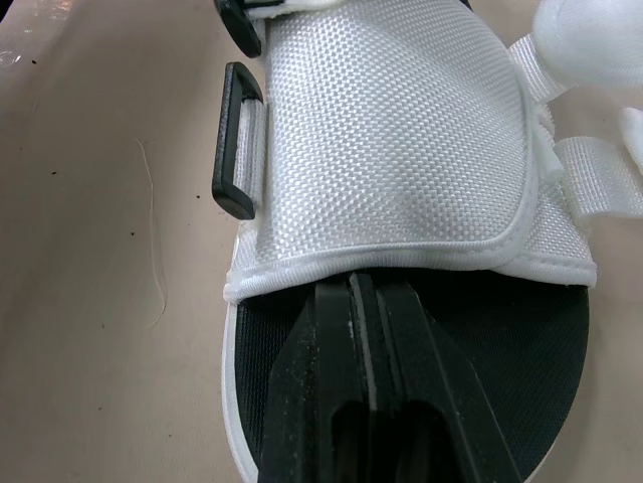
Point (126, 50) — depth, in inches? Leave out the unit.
6.9

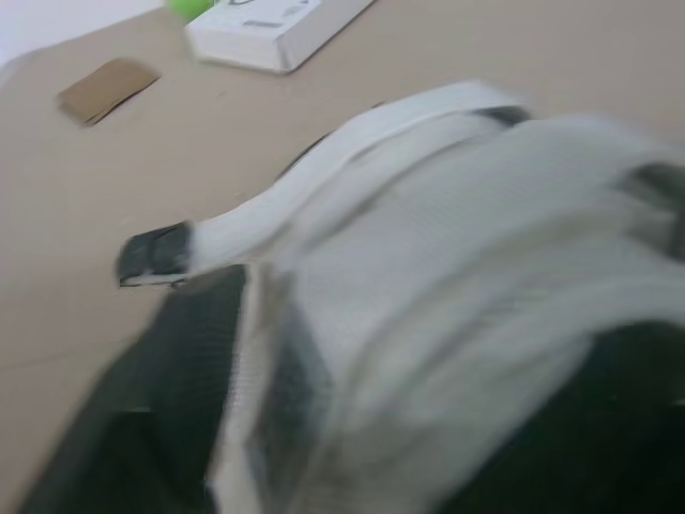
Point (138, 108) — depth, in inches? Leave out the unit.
13.2

